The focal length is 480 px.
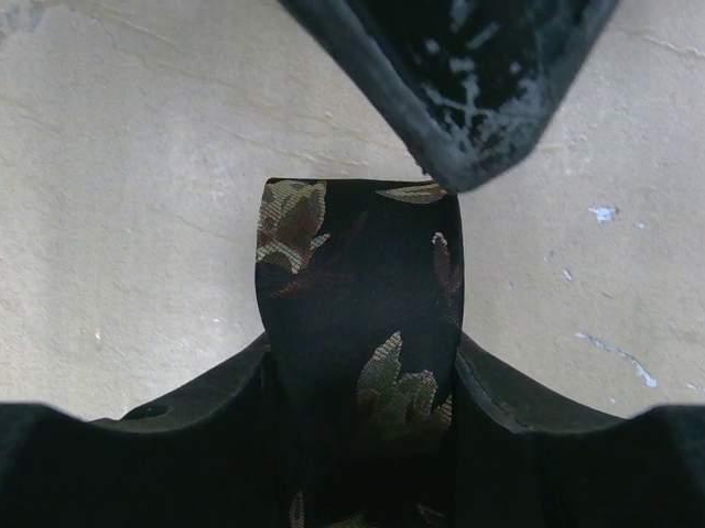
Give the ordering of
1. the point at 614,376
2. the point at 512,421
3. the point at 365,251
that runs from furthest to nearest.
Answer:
the point at 614,376, the point at 365,251, the point at 512,421

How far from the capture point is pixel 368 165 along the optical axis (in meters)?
0.15

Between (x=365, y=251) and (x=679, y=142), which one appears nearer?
(x=365, y=251)

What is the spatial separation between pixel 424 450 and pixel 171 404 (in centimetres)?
5.3

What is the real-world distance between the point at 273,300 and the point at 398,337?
0.090ft

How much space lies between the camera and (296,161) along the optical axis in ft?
0.51

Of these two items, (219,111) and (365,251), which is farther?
(219,111)

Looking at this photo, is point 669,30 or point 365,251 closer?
point 365,251

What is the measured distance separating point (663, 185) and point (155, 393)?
17.7cm

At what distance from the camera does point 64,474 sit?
38 mm

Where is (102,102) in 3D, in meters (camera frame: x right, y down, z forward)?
(-0.082, -0.053, 0.159)

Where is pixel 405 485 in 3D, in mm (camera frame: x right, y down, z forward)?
(12, 48, 103)

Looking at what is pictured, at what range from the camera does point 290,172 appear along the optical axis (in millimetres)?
156

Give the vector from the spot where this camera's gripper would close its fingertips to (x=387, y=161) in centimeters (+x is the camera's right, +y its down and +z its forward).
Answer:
(0.8, -5.1, 0.5)

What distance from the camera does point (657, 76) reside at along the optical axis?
0.15 metres

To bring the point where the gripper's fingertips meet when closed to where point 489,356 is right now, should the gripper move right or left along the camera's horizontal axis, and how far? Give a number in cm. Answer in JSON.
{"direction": "right", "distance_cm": 2.6}

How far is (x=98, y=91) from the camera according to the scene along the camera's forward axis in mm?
160

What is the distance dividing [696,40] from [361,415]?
0.16 m

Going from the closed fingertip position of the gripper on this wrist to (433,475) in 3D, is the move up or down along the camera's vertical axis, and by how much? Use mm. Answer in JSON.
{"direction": "down", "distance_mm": 28}

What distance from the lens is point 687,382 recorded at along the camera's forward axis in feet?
0.48

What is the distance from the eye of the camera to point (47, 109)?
160 mm

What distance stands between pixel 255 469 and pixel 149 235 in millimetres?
100

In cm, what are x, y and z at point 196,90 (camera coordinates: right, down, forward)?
(-5.1, -5.6, 15.8)

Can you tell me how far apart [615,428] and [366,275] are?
0.07m

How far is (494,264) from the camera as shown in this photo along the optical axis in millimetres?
151

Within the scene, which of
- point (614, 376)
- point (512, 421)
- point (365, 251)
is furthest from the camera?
point (614, 376)

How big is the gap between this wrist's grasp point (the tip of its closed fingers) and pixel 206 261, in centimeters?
5.4
